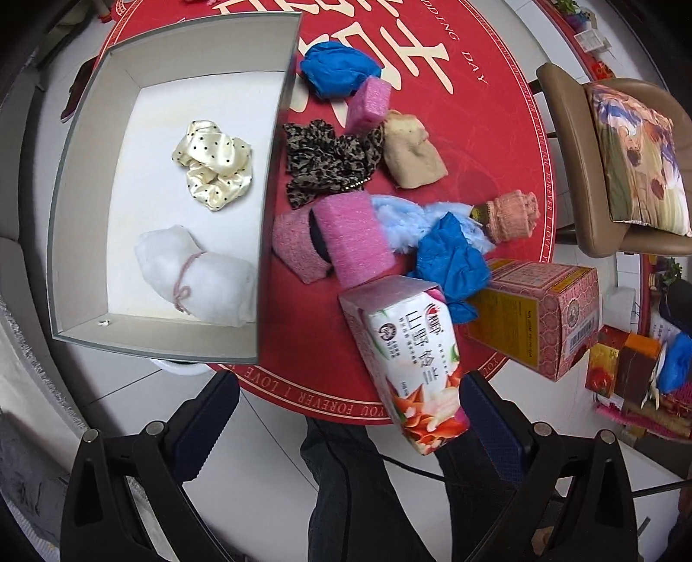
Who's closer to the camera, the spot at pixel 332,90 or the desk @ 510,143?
spot at pixel 332,90

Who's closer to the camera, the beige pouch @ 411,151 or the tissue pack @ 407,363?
tissue pack

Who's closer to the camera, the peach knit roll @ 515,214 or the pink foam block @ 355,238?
pink foam block

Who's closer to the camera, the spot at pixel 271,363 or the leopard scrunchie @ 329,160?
leopard scrunchie @ 329,160

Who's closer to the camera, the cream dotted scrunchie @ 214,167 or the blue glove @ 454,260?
cream dotted scrunchie

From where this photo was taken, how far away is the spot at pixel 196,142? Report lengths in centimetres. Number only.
16.3

